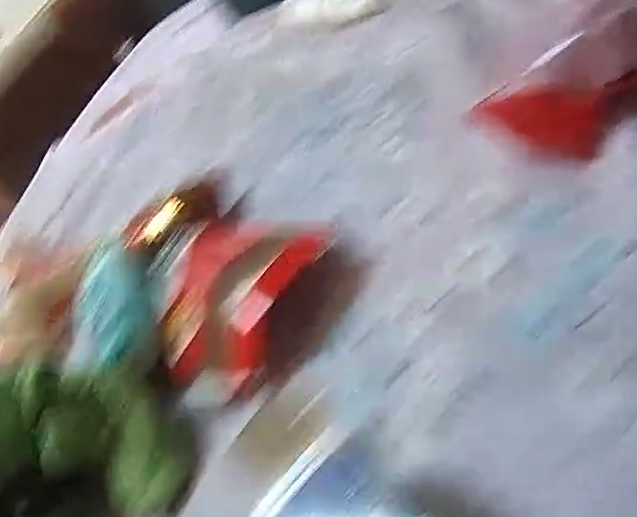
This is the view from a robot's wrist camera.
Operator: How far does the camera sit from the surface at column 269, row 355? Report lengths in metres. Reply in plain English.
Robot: From the lens, the surface at column 269, row 355 is about 0.220 metres away.
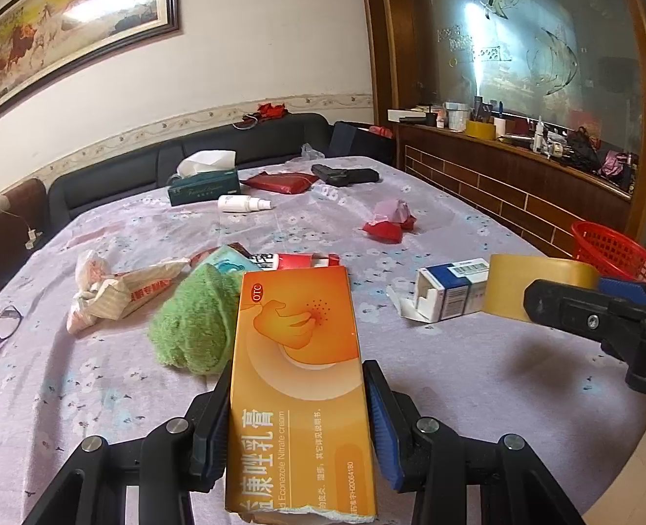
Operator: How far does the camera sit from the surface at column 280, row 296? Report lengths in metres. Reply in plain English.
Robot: From the lens, the surface at column 280, row 296 is about 0.120 metres away.
